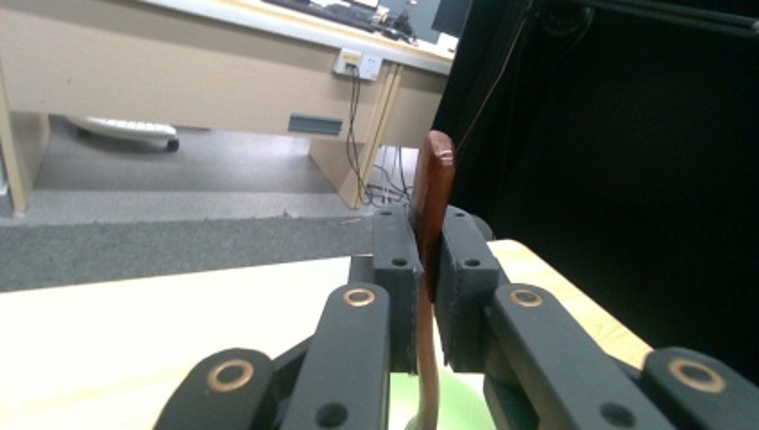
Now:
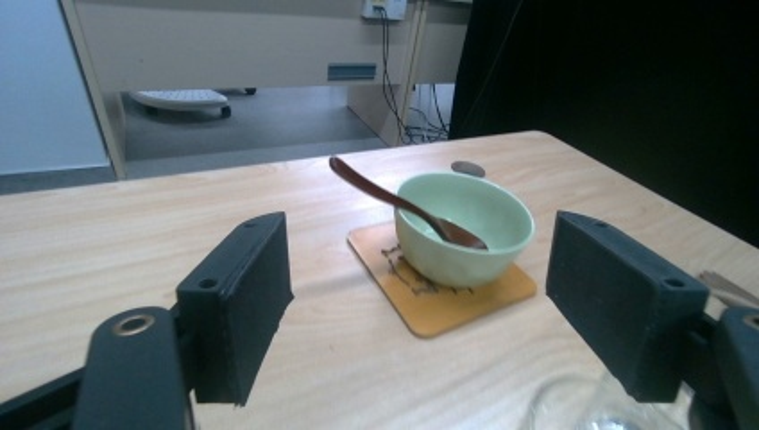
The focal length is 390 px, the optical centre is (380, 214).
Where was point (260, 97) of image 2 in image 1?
[215, 134]
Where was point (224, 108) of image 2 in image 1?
[171, 141]
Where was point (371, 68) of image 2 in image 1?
[336, 124]
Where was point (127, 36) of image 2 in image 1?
[55, 52]
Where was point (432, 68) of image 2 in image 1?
[400, 132]
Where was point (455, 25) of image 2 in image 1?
[429, 94]
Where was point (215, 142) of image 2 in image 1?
[152, 178]
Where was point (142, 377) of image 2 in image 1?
on the gripper
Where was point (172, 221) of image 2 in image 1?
out of view
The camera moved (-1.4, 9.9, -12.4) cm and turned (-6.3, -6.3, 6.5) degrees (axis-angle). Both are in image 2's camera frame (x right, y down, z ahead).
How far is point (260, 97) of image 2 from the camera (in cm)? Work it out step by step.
In image 1: (215, 134)
Lens distortion: small
Corrected for the turn = (215, 134) rotated by (6.3, 6.3, -6.5) degrees = (250, 109)
Parallax in y = 109 − 97 = 12 px
Pixels from centre = 109 − 214 = -105 px
Depth = (focal length × move down − pixels from centre × move ahead) / parallax = (390 × 9.9 − (-105) × (-12.4)) / 12 = (3861 − 1302) / 12 = 2559 / 12 = 213.2 cm
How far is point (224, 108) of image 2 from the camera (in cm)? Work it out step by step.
In image 1: (171, 141)
Lens distortion: small
Corrected for the turn = (171, 141) rotated by (6.3, 6.3, -6.5) degrees = (210, 122)
Parallax in x = 210 − 224 = -14 px
Pixels from centre = 210 − 380 = -170 px
Depth = (focal length × move right − pixels from centre × move ahead) / parallax = (390 × (-1.4) − (-170) × (-12.4)) / (-14) = (-546 − 2108) / (-14) = -2654 / (-14) = 189.6 cm
